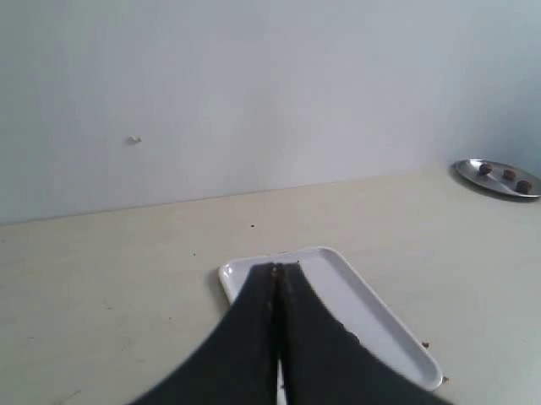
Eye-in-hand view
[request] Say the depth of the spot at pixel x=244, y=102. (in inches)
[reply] 27.7
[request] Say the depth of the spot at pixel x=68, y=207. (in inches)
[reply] 26.0
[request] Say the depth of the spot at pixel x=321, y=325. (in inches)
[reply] 3.2
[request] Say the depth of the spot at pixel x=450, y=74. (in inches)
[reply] 34.3
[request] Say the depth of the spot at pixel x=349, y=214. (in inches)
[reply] 30.6
